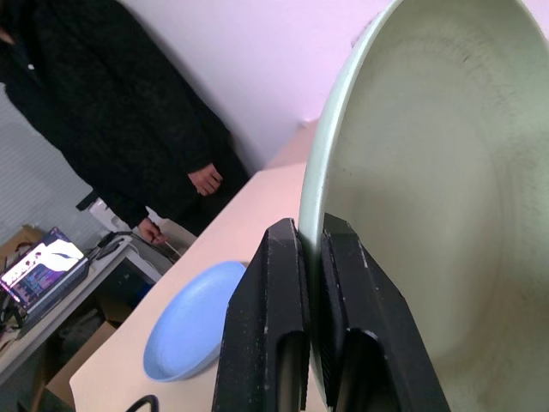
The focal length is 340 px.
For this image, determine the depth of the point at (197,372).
About 0.403 metres
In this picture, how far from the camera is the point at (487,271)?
About 0.165 metres
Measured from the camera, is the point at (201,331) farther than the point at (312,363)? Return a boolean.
True
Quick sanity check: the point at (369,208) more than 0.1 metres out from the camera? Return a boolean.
True
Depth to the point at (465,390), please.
About 0.139 metres
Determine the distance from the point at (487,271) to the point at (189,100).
About 0.941 metres
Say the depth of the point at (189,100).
About 0.977 metres
